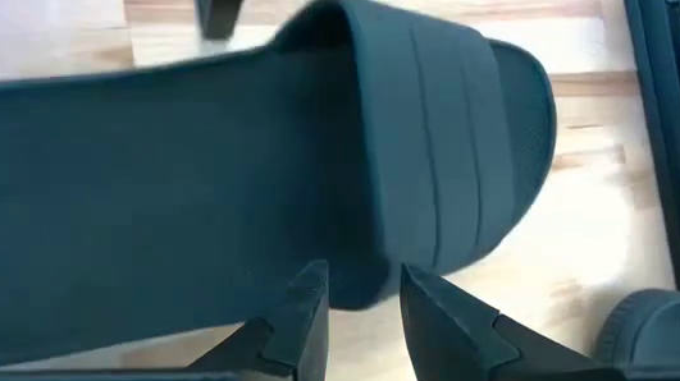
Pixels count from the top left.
The z-distance from the camera to the strap at (441, 146) is 14.1 centimeters.
The z-distance from the camera to the slide at (183, 171) is 15.2 centimeters.
In the plane normal to the approach direction, the tool must move to align with the strap at (441, 146) by 2.5 centimeters right and 2.5 centimeters up.
Aligning the TCP with the slide at (183, 171) requires a shift to the left.
